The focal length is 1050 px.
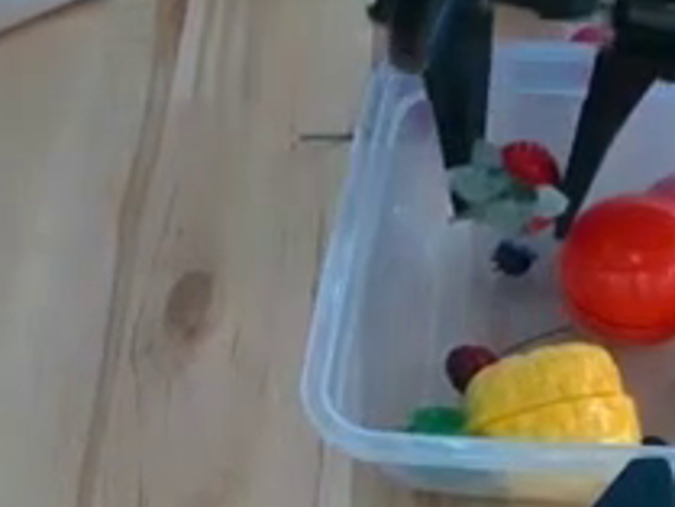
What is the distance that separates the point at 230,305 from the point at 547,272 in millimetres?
121

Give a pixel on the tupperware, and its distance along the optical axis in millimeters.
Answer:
(376,269), 375 millimeters

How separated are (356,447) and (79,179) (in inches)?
8.37

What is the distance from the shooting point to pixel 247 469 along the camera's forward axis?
37.4cm

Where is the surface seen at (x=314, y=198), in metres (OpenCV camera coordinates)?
(-0.007, -0.022, 0.445)

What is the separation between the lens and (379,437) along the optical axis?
12.30 inches

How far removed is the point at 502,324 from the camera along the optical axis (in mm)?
389

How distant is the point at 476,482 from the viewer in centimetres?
33.7

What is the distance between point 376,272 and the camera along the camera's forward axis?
0.376m

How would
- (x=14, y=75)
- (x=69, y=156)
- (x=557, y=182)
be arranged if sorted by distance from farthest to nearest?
(x=14, y=75) > (x=69, y=156) > (x=557, y=182)

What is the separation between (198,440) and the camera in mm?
385

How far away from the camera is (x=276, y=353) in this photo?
15.80 inches

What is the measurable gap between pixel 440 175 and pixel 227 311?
0.099m

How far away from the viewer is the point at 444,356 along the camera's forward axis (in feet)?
1.270

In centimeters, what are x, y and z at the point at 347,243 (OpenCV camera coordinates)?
(0.5, -0.3, 35.1)

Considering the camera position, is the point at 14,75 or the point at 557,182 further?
the point at 14,75

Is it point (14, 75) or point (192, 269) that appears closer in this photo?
point (192, 269)

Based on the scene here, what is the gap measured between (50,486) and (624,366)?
20.4cm
